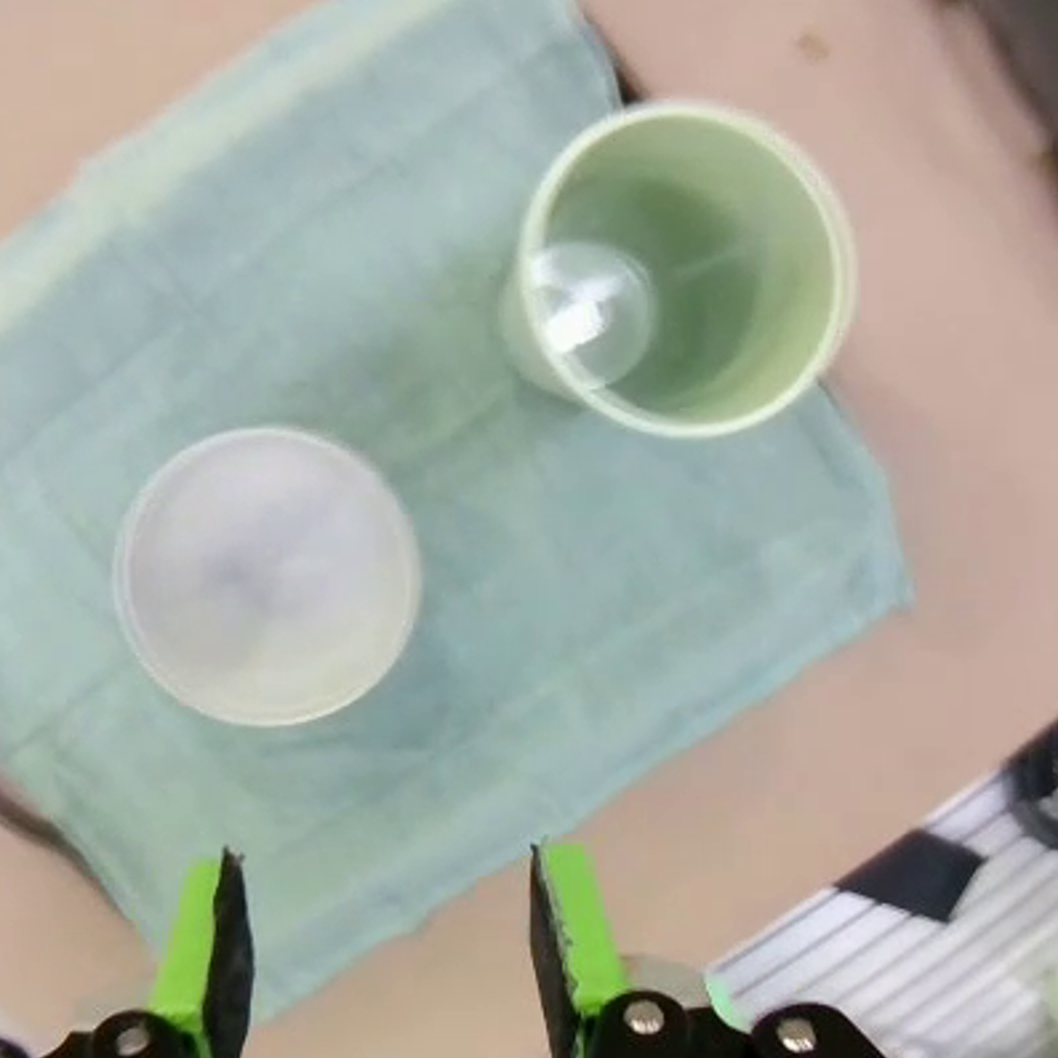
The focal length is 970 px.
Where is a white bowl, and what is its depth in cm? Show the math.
Position in the image: (267, 576)
Endpoints: (113, 576), (419, 576)
Apparent size = 419 - 113 = 306 px
Real size ≈ 12.5 cm
Depth = focal length * real size / apparent size = 970 * 12.5 / 306 = 39.6 cm
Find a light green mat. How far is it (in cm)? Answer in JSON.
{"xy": [401, 331], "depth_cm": 38.4}
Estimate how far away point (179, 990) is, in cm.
11.3
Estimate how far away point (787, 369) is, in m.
0.252
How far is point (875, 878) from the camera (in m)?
0.619
